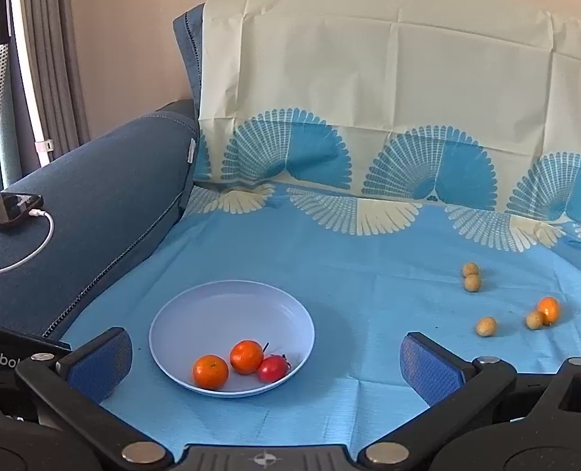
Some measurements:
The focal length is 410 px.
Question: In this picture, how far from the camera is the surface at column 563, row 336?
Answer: 47.9 centimeters.

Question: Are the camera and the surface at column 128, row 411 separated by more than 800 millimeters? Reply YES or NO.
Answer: NO.

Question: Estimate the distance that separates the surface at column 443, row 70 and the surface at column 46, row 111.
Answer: 97.8 centimeters.

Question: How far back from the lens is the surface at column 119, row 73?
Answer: 102.7 centimeters.

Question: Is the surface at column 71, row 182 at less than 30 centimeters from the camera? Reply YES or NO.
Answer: NO.

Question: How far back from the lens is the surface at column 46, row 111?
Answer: 94.5 centimeters.

